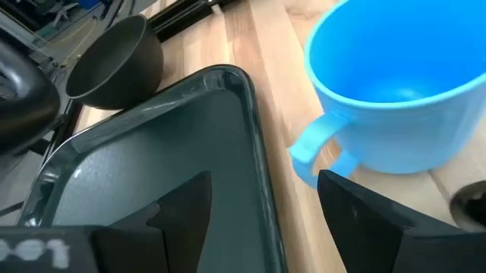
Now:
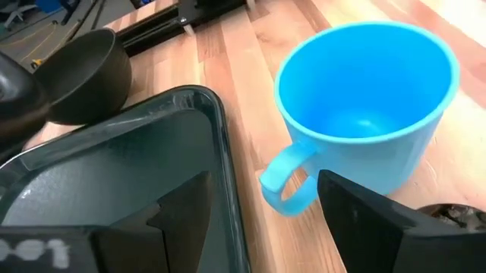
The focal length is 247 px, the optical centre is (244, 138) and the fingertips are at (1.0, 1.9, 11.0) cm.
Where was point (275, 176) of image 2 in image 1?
[307, 146]
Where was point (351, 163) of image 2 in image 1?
[389, 131]
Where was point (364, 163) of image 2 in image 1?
[405, 131]
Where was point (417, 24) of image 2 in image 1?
out of view
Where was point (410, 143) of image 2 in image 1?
[459, 109]
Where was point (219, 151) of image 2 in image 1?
[249, 132]
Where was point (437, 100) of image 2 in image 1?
out of view
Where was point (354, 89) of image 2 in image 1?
[394, 53]
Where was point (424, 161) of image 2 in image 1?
[479, 133]
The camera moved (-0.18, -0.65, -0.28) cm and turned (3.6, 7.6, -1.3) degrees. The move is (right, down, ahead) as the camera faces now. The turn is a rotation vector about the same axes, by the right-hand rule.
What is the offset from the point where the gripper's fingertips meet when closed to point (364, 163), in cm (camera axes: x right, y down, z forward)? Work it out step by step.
Same point in image 1: (405, 131)
Lens distortion: small
Without the rotation = (405, 131) rotated by (-3.6, -7.6, 1.3) degrees = (362, 150)
Shift in y = 150 - 163 = -13 px
Pixels from centre = 150 - 138 = 12 px
Depth = (focal length · move down - pixels from centre · move ahead) / shift = (247 · (-0.65) - 12 · (-0.28)) / (-13) = (-160.55 - (-3.36)) / (-13) = -157.19 / (-13) = 12.1 cm
Right of the camera = (x - centre x) · depth / focal length = (364 - 244) · 12.1 / 247 = 5.9 cm
Down from the camera = (y - centre y) · depth / focal length = (163 - 138) · 12.1 / 247 = 1.2 cm
From the fingertips = (right, down, depth) - fingertips = (5.9, 1.2, 12.1) - (1.0, 1.9, 11.0) = (4.9, -0.7, 1.1) cm
If I closed now, would that point be between the fingertips? maybe
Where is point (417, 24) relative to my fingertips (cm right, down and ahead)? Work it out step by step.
Same point in image 1: out of view, so can't triangulate
Depth ≈ 24.8 cm
Right of the camera ≈ 17.6 cm
Down from the camera ≈ -11.7 cm
From the fingertips = (right, down, depth) - fingertips = (17.6, -11.7, 24.8) - (1.0, 1.9, 11.0) = (16.6, -13.6, 13.8) cm
If I closed now, would that point be between the fingertips? no
